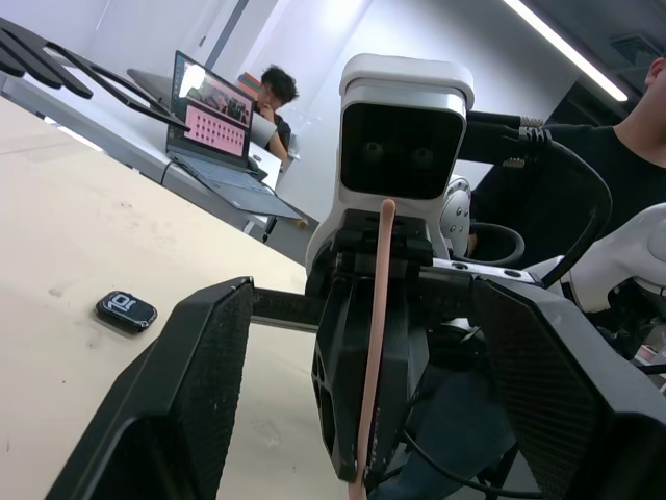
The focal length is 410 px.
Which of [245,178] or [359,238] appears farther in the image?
[245,178]

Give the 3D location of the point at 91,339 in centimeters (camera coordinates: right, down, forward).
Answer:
(-16.0, 6.0, 27.4)

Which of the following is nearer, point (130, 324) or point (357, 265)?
point (357, 265)

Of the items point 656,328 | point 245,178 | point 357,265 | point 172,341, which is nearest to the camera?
point 172,341

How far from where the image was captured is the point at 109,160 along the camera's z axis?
601mm

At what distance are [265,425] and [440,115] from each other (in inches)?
10.01

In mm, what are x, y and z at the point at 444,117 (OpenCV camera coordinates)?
(39, -44, 135)

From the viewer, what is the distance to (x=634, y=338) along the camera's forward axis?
0.869ft

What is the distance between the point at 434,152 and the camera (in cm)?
14.4

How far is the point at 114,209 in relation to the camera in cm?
46.7

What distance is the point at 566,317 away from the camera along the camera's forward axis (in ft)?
0.232

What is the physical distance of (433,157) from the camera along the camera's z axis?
0.479ft

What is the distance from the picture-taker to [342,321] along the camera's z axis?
0.403 ft

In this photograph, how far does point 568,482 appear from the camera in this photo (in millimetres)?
63

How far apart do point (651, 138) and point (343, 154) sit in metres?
0.869

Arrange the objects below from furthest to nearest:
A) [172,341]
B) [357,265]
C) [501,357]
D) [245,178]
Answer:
[245,178]
[357,265]
[501,357]
[172,341]

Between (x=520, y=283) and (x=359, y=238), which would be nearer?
(x=520, y=283)

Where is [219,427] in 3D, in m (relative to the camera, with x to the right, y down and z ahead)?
(-0.019, 0.031, 0.072)

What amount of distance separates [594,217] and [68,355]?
0.964ft

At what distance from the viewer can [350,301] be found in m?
0.132

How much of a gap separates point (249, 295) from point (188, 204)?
57.0 cm

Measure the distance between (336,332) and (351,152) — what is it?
0.068m

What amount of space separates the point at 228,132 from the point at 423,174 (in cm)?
98.5
